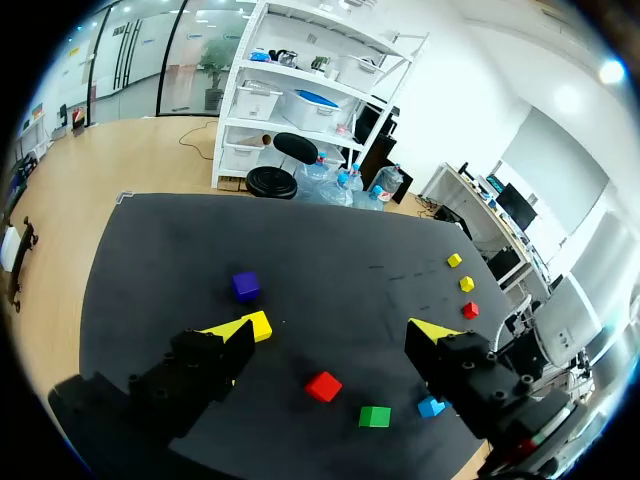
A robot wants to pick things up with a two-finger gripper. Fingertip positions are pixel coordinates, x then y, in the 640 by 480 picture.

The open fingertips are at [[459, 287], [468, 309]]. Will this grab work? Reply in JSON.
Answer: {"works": false, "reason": "finger_hits_object"}

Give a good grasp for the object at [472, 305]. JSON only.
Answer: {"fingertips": [[463, 302], [473, 322]]}

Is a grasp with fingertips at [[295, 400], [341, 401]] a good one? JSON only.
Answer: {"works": false, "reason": "slips"}

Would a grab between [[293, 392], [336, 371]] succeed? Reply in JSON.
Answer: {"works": true}

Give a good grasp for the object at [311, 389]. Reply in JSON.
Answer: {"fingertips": [[304, 374], [334, 399]]}

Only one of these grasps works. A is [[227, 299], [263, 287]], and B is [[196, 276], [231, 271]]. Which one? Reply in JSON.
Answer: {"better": "A", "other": "misses"}

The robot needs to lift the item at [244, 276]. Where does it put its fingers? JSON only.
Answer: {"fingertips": [[226, 295], [262, 286]]}

